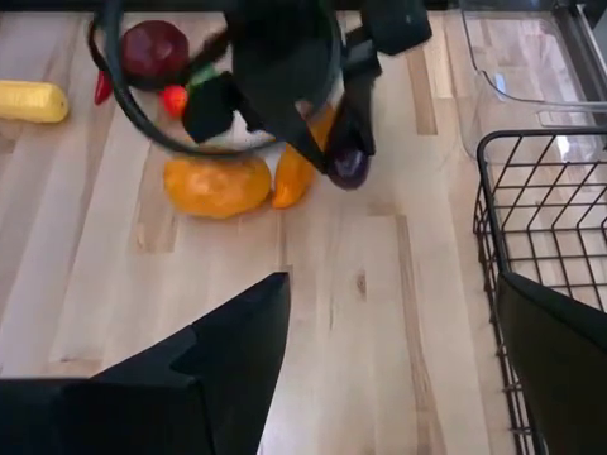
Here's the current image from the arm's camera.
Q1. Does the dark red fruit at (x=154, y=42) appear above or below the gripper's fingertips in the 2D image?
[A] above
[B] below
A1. A

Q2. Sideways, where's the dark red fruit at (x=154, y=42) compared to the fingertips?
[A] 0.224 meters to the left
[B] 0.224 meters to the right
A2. A

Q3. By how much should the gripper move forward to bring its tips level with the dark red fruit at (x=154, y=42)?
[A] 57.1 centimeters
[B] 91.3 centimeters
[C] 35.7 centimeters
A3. C

